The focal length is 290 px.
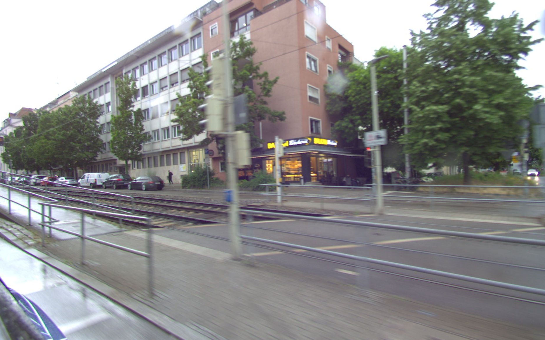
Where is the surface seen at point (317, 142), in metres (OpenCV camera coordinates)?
(3.56, -2.09, 23.24)

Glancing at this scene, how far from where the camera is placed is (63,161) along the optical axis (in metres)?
44.1

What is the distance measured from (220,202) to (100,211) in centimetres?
566

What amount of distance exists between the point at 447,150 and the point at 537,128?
1018 centimetres

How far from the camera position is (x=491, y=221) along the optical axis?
8191 mm

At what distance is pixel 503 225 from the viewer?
7.66 metres

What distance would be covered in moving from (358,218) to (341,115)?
2065 cm

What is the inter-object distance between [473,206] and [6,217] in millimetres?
16934

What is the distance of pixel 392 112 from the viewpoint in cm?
2381

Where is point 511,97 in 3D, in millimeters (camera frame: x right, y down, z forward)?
(13714, -4060, 16916)

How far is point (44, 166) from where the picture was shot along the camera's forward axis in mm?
52419

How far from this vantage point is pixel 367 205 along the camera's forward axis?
41.6 ft

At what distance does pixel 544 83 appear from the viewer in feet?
53.9

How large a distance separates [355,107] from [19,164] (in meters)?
69.2

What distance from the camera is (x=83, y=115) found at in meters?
44.2

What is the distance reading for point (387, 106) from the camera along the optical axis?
23283mm

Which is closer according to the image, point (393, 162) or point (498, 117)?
point (498, 117)

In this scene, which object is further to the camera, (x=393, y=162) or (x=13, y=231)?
(x=393, y=162)

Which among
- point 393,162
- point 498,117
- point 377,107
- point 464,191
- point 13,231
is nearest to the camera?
point 13,231

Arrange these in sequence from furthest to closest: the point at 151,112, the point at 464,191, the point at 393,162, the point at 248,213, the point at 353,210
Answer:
1. the point at 151,112
2. the point at 393,162
3. the point at 464,191
4. the point at 248,213
5. the point at 353,210

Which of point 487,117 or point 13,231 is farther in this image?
point 487,117

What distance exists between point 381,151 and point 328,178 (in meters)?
6.67

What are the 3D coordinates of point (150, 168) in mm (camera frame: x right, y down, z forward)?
(-16744, -148, 39724)
